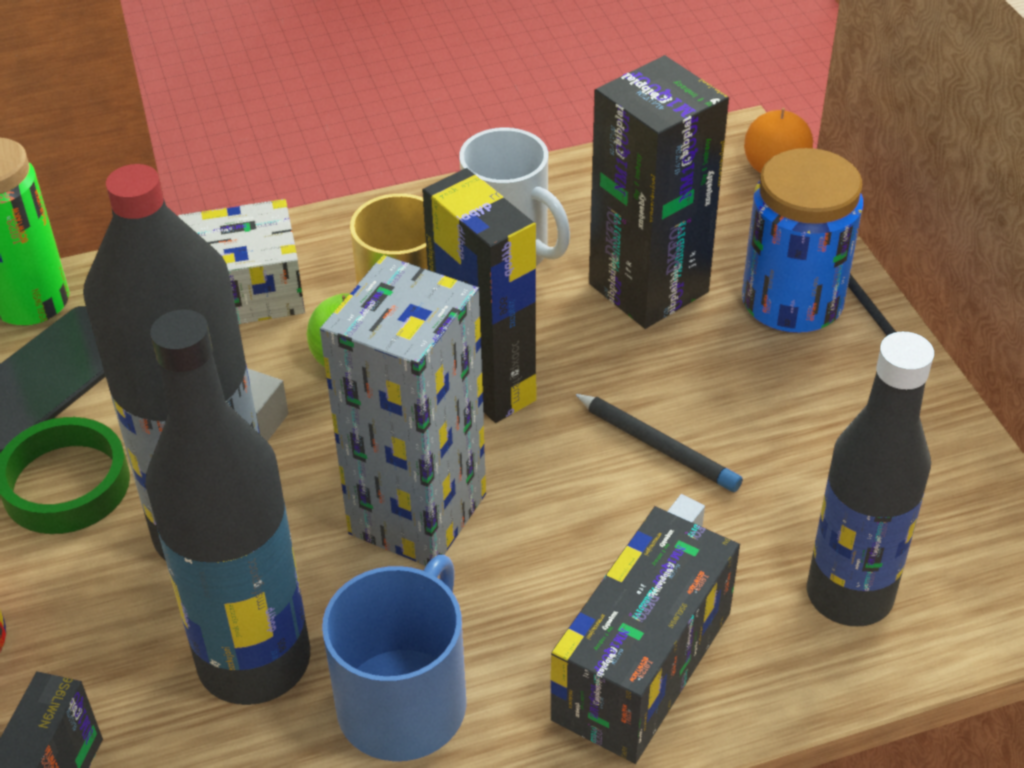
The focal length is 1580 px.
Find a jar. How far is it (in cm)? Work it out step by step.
Pixel: (802, 239)
Opposite edges: (784, 330), (817, 149)
Size in pixels = √((817 − 784)² + (330 − 149)²) = 184 px
Real size ≈ 14.3 cm
Depth = focal length × real size / size in pixels = 1580 × 14.3 / 184 = 122.8 cm
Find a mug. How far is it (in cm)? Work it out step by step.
Pixel: (397, 642)
Opposite edges: (330, 672), (463, 651)
Size in pixels = √((463 − 330)² + (672 − 651)²) = 135 px
Real size ≈ 8.1 cm
Depth = focal length × real size / size in pixels = 1580 × 8.1 / 135 = 94.8 cm
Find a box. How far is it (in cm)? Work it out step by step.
Pixel: (643, 633)
Opposite edges: (577, 733), (705, 529)
Size in pixels = √((705 − 577)² + (733 − 529)²) = 241 px
Real size ≈ 15.3 cm
Depth = focal length × real size / size in pixels = 1580 × 15.3 / 241 = 100.3 cm
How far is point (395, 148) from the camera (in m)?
2.920
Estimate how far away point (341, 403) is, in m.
1.016
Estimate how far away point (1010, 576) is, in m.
1.086
